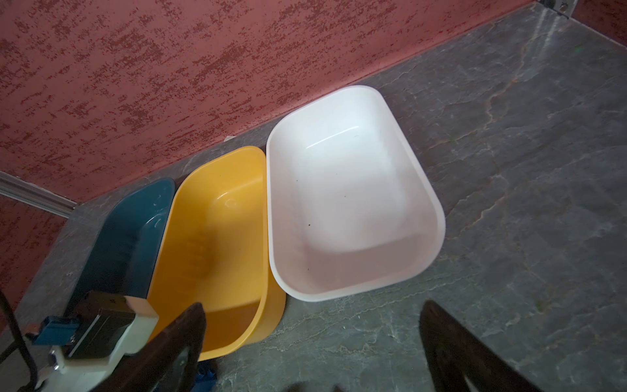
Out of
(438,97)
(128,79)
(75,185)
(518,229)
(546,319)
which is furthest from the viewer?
(75,185)

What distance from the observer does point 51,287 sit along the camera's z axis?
474 mm

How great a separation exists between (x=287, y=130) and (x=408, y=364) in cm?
29.1

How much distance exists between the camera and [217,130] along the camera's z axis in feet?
1.658

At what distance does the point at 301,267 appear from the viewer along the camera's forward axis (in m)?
0.258

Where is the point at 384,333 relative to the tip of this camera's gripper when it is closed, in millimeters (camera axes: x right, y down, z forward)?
(72, 77, 115)

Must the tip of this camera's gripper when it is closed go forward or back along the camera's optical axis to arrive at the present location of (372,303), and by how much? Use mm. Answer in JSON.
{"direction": "forward", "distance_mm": 131}

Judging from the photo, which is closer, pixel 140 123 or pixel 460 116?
pixel 460 116

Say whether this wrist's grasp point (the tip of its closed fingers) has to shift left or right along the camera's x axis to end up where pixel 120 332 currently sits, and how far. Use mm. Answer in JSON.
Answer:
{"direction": "left", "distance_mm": 137}

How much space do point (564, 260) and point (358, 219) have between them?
0.179 meters

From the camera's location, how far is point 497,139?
255 millimetres

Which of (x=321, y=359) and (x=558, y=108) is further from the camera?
(x=558, y=108)

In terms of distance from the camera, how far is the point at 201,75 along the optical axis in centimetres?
40.4

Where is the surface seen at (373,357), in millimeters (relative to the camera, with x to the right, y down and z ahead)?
(59, 145, 204)

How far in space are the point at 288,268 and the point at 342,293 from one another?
72 millimetres

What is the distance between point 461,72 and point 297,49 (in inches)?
10.24

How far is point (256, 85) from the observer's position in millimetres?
429

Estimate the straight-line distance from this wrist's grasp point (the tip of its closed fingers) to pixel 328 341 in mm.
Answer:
161

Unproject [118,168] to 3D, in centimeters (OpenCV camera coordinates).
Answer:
(-49.5, -5.3, 56.8)

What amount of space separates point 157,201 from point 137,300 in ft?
0.933

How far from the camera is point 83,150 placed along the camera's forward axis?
0.515 metres

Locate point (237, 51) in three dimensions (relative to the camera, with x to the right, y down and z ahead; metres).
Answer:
(-0.124, -0.223, 0.378)

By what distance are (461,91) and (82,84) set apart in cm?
63.3

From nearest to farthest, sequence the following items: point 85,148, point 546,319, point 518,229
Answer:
point 546,319 → point 518,229 → point 85,148

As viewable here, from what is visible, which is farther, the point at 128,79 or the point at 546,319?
the point at 128,79

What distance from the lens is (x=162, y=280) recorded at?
27.7cm

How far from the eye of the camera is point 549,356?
164 millimetres
